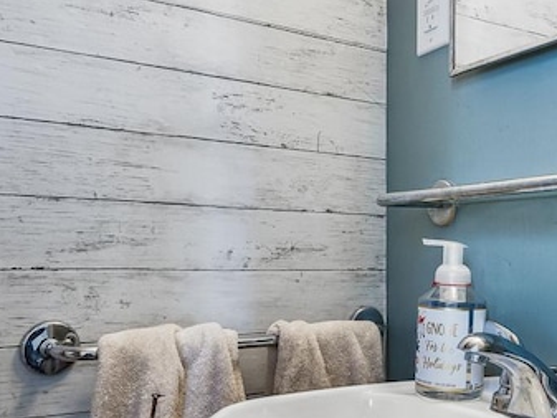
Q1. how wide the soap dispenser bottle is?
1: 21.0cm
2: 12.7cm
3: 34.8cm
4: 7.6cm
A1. 4: 7.6cm

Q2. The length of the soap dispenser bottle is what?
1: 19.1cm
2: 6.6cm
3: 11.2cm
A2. 1: 19.1cm

